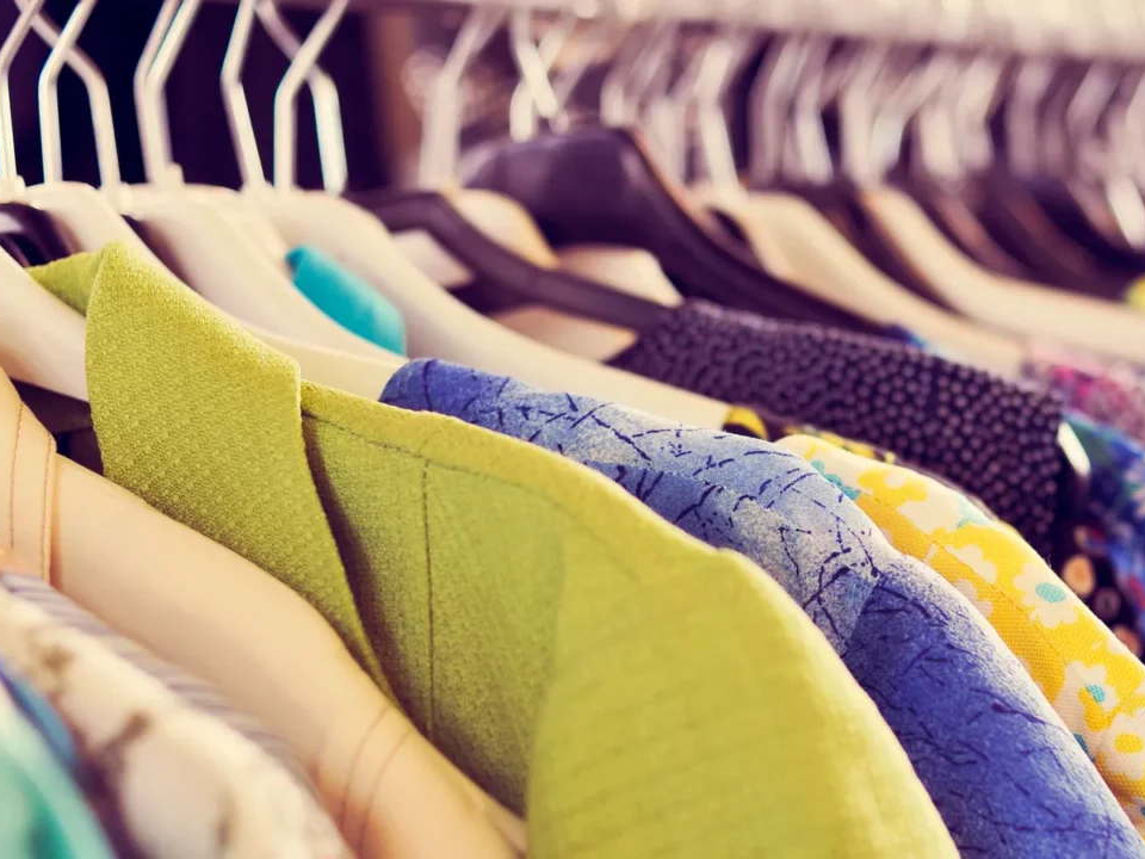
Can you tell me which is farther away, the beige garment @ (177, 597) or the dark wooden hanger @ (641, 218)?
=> dark wooden hanger
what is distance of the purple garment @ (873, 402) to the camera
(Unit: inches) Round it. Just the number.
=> 28
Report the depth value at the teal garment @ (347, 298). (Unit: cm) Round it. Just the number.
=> 69
